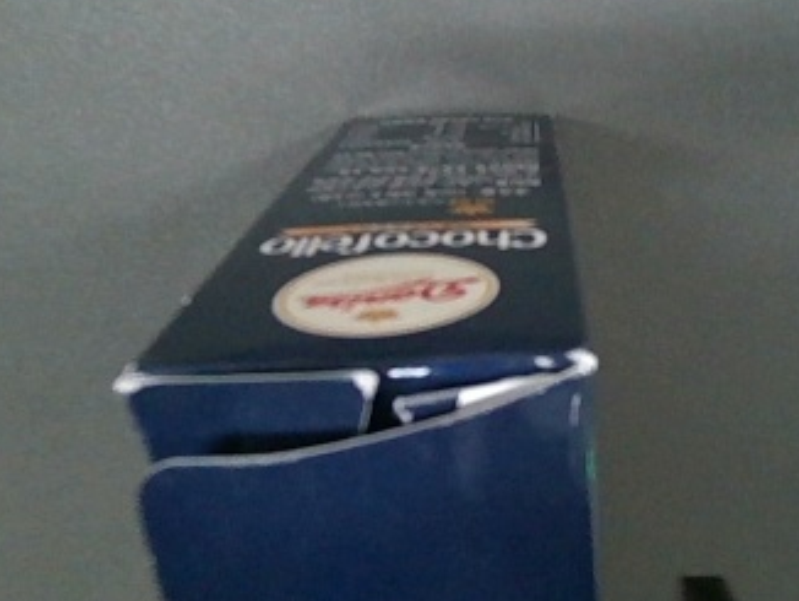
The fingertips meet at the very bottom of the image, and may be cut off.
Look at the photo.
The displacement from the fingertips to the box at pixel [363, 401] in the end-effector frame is 0.1 in to the left, 2.1 in up and 2.7 in back.
